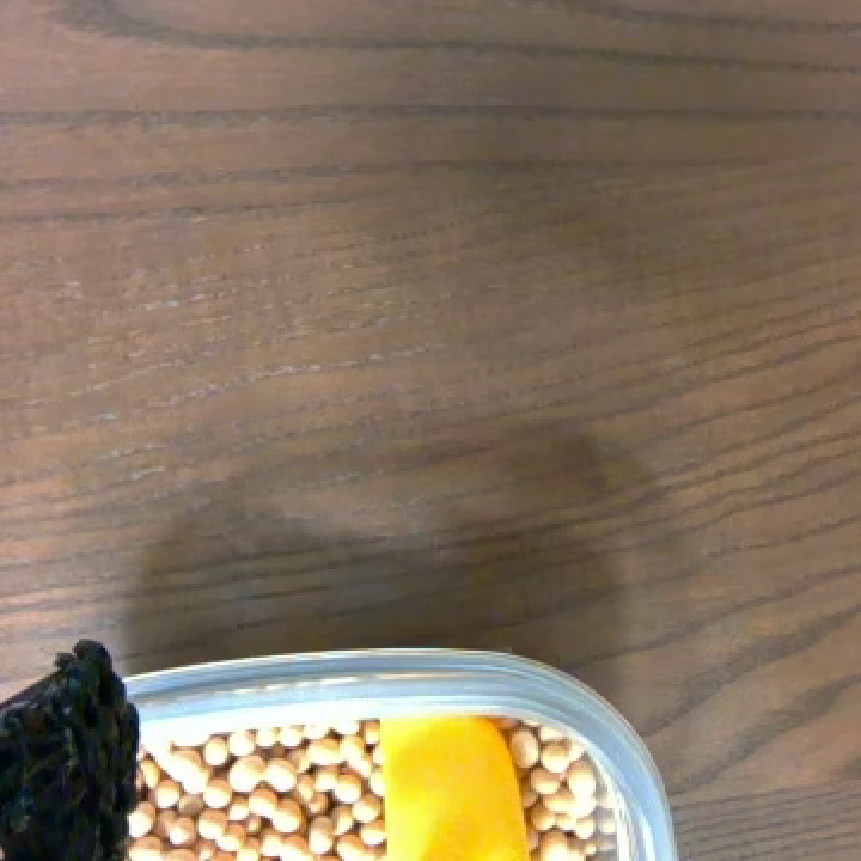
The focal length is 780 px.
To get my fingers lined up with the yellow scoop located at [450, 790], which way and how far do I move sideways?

left 0.010 m

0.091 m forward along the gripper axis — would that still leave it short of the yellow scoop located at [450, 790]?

no

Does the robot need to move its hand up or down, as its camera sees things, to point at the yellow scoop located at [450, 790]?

down

